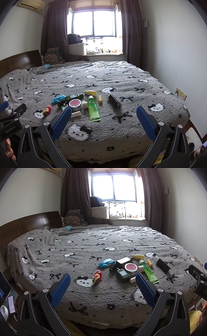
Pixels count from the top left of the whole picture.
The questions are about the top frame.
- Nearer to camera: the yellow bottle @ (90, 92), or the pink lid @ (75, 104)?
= pink lid
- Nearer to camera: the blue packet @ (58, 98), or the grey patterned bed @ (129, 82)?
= blue packet
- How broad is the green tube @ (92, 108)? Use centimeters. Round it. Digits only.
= 4
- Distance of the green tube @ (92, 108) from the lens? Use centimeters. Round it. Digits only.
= 36
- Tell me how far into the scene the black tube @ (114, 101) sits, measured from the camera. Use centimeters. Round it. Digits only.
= 37
